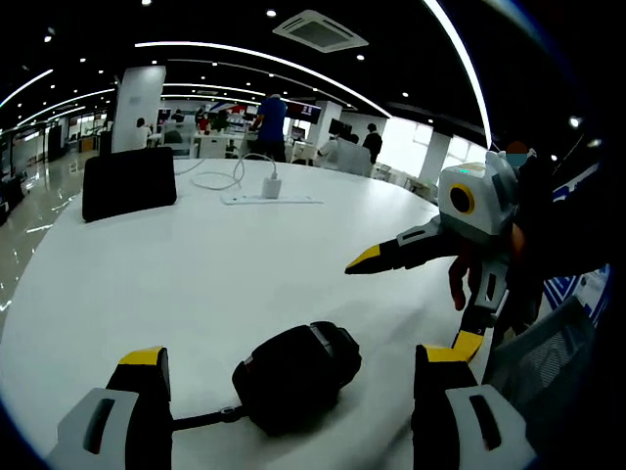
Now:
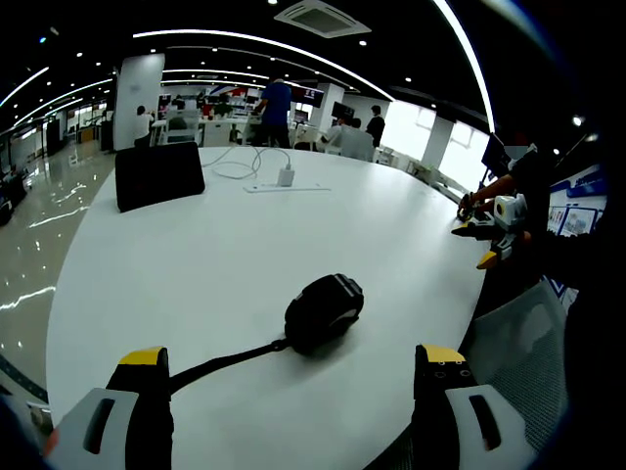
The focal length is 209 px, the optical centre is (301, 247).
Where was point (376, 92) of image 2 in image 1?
[373, 109]
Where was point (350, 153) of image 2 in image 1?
[347, 169]
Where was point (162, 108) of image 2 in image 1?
[162, 122]
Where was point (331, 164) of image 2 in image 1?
[323, 177]
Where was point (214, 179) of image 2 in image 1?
[191, 190]
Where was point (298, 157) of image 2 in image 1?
[288, 169]
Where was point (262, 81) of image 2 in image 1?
[261, 98]
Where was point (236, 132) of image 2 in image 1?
[232, 148]
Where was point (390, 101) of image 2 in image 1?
[387, 118]
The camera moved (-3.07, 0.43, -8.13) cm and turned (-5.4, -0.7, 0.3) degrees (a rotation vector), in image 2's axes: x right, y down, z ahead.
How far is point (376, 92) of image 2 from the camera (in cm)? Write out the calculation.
In image 1: (373, 109)
Lens distortion: too large to triangulate
Estimated depth: about 461.5 cm
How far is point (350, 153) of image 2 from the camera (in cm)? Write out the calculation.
In image 1: (347, 169)
Lens distortion: too large to triangulate
Estimated depth: about 162.0 cm
